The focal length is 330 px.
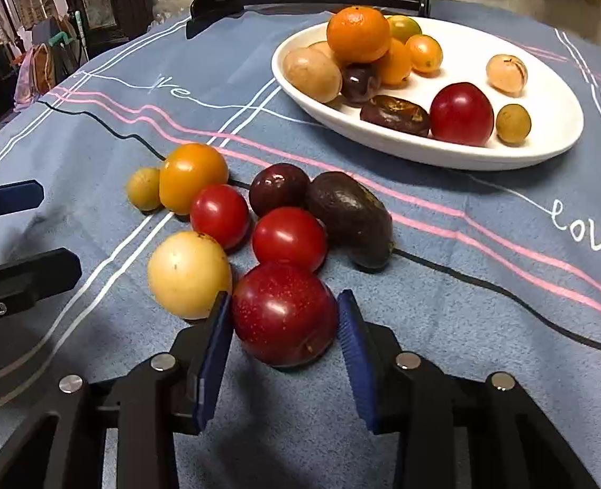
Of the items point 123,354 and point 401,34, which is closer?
point 123,354

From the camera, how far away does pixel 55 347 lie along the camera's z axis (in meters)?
0.131

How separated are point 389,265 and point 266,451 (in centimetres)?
9.5

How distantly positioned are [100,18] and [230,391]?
72.68 inches

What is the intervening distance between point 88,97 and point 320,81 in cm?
29.8

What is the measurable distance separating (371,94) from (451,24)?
18.1cm

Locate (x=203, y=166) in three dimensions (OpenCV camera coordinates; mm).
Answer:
(-51, -40, 161)

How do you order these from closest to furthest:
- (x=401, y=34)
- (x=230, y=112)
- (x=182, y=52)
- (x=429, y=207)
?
1. (x=429, y=207)
2. (x=230, y=112)
3. (x=401, y=34)
4. (x=182, y=52)

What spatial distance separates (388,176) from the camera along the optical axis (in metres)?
0.180

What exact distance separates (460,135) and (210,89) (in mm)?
221

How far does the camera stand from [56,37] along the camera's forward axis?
44.42 inches

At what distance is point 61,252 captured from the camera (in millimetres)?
100

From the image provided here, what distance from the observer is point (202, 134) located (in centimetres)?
22.1

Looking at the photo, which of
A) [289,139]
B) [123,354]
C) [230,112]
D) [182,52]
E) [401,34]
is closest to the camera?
[123,354]

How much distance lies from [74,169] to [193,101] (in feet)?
0.395

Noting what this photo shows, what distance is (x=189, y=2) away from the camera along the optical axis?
1.098m

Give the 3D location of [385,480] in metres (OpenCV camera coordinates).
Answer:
(0.031, 0.085, 0.091)

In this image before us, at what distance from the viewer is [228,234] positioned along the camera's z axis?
0.485 ft

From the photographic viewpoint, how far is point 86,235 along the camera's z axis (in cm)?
17.7

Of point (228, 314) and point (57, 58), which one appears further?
point (57, 58)

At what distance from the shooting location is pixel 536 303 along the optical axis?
0.393ft

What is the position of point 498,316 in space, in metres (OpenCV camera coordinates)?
(0.085, 0.032, 0.120)
